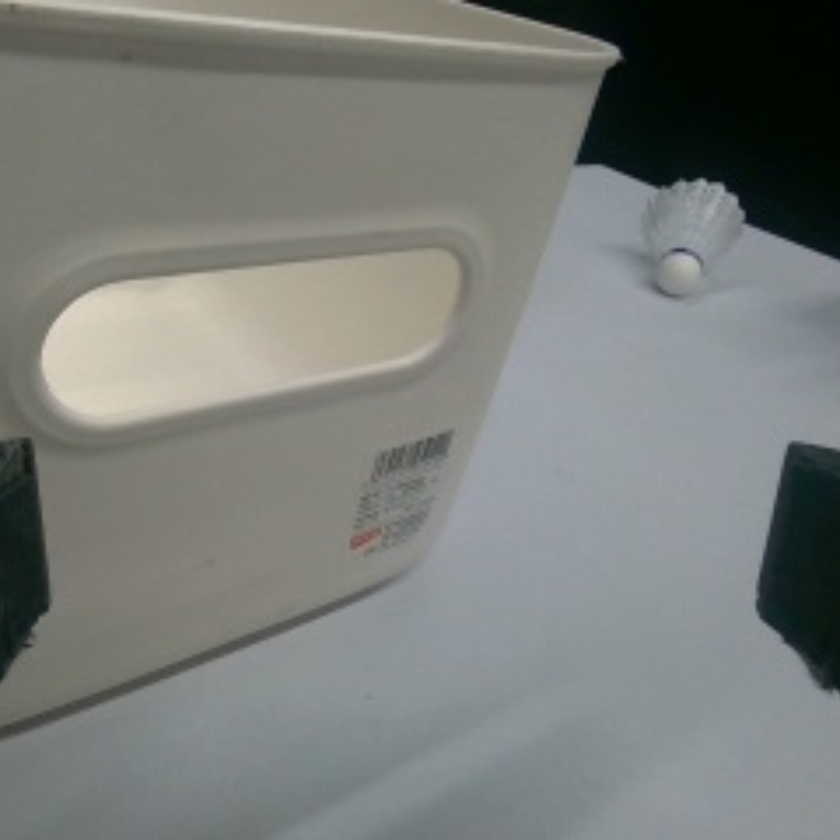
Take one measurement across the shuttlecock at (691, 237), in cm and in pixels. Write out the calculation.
Actual span ≈ 5.7 cm
Endpoints: (648, 208), (720, 257)
Span in the image = sqrt((720 - 648)^2 + (257 - 208)^2) = 87 px
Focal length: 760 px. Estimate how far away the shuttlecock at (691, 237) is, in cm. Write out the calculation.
Distance from the camera = focal length * actual span / span in the image = 760 * 5.7 / 87 = 49.8 cm
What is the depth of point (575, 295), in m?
0.445
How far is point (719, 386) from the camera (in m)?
0.371
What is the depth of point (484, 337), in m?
0.169
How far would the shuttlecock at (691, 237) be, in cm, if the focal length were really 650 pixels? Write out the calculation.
Distance from the camera = focal length * actual span / span in the image = 650 * 5.7 / 87 = 42.6 cm
